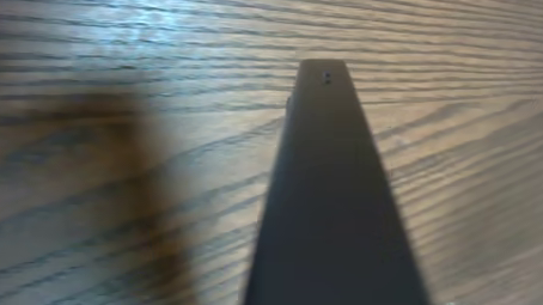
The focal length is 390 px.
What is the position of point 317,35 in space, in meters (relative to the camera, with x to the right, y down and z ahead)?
(0.019, -0.048, 0.162)

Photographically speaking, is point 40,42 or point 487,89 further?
point 487,89

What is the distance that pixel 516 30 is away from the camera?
0.228m

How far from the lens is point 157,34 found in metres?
0.132

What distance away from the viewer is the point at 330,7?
16.3 cm

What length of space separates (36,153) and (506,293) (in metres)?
0.324

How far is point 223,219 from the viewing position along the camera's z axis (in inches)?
6.13

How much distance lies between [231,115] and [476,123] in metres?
0.158

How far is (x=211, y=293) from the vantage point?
159 millimetres

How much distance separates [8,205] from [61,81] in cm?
4.0

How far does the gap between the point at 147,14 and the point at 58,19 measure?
0.026 m

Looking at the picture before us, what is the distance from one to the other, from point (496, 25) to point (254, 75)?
15.8cm

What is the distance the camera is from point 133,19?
128 millimetres

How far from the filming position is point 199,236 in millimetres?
152

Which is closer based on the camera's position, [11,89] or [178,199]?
[11,89]

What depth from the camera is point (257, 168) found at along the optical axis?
0.159 meters

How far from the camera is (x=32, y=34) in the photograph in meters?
0.117

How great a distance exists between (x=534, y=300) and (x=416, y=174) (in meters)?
0.218

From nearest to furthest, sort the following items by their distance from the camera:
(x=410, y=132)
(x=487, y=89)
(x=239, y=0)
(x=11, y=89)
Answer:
(x=11, y=89)
(x=239, y=0)
(x=410, y=132)
(x=487, y=89)

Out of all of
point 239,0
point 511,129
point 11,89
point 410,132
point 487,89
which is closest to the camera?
point 11,89

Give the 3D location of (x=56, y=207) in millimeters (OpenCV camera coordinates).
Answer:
(-68, 18, 127)

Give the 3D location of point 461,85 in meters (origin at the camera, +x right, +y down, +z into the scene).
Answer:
(0.106, -0.037, 0.212)
